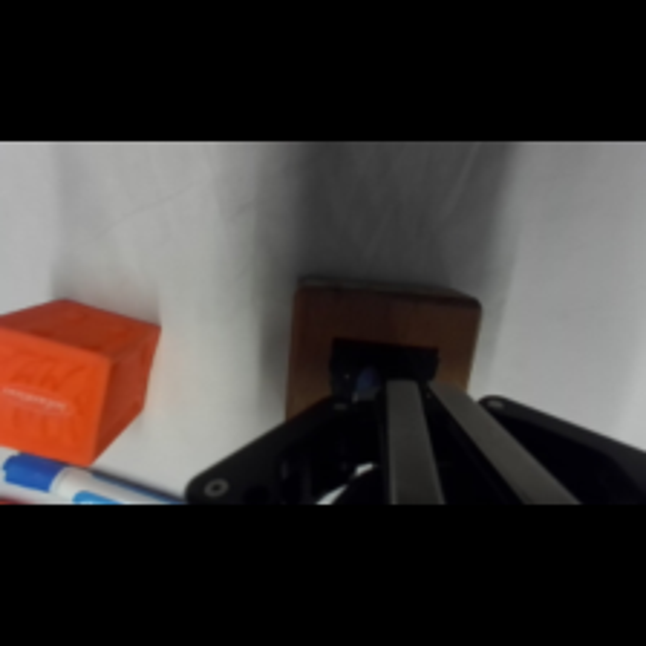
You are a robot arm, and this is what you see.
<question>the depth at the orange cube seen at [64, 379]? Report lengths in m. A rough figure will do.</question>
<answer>0.15 m</answer>
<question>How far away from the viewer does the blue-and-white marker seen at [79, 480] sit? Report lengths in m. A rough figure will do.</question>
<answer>0.21 m</answer>
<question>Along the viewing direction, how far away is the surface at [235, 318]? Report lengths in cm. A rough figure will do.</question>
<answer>20 cm</answer>
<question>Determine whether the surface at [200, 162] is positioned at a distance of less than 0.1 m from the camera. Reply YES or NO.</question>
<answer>NO</answer>
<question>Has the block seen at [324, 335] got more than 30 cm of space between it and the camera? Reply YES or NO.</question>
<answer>NO</answer>
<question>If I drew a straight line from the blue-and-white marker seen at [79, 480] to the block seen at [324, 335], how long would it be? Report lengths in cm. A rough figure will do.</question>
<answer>18 cm</answer>
